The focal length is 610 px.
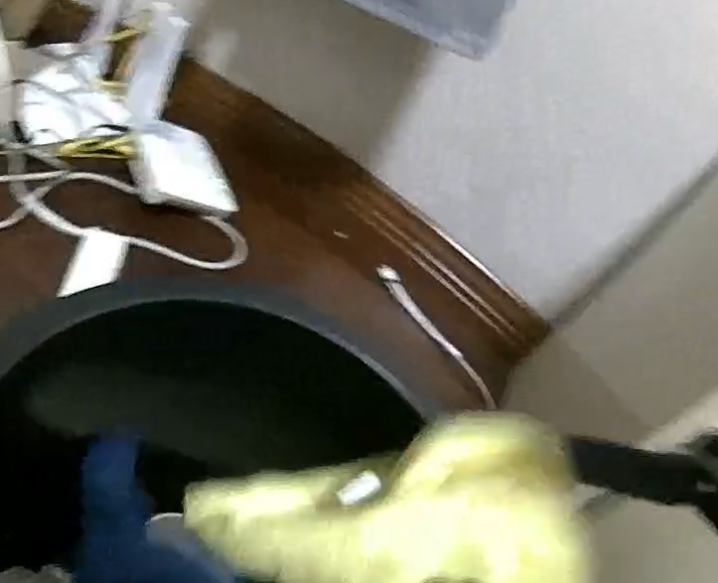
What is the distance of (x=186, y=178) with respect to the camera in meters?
0.648

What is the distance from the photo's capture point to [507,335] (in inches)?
31.48

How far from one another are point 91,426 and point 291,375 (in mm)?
103

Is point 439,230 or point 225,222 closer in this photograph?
point 225,222

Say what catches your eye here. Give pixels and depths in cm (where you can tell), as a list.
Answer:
- black round bin (56,329): 20.7 cm
- beige box (682,299): 50.1 cm
- blue cloth (144,579)

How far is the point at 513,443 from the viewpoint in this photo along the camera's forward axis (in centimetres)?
18.8

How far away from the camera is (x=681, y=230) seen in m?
0.599

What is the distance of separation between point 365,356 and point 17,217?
437 millimetres

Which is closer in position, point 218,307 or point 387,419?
point 218,307

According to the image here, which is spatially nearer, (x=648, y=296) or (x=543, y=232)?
(x=648, y=296)

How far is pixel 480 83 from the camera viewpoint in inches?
26.52

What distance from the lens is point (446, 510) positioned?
0.172 m

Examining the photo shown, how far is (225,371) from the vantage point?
291mm

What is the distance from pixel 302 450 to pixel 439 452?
15.3 centimetres

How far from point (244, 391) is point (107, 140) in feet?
1.406

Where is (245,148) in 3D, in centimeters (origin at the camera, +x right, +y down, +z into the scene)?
(-14.1, -19.4, 79.4)

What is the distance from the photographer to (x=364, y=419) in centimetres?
29.5

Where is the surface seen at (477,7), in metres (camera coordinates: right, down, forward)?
(0.113, -0.246, 0.479)
